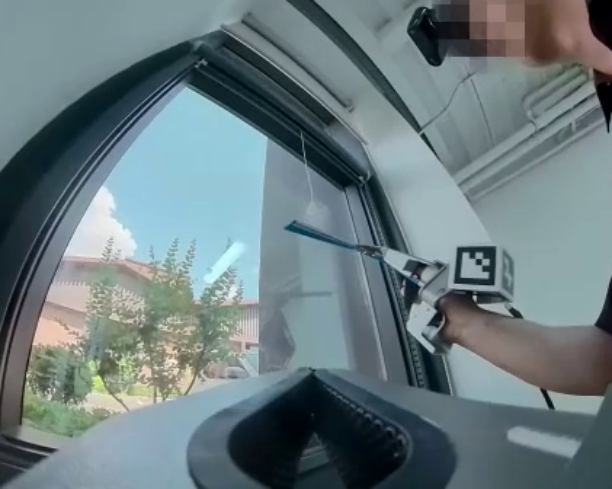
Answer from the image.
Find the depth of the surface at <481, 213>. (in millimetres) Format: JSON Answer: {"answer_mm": 1836}
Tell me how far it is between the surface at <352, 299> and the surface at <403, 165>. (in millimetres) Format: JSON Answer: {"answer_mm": 544}
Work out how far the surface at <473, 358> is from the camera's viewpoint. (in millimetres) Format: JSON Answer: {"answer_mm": 399}
